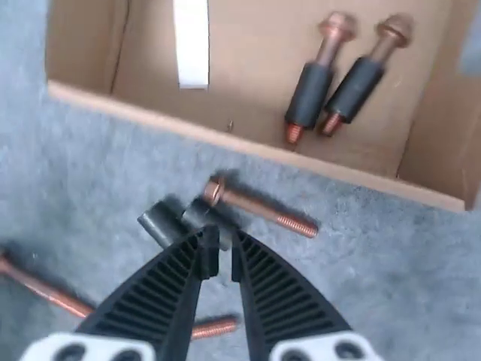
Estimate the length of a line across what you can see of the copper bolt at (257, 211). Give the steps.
Actual size ≈ 7.1 cm
Edge pixels: (206, 185), (306, 236)
Size in pixels = √((306 - 206)² + (236 - 185)²) = 112 px
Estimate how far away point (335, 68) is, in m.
0.20
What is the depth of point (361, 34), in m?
0.20
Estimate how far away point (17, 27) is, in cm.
19.7
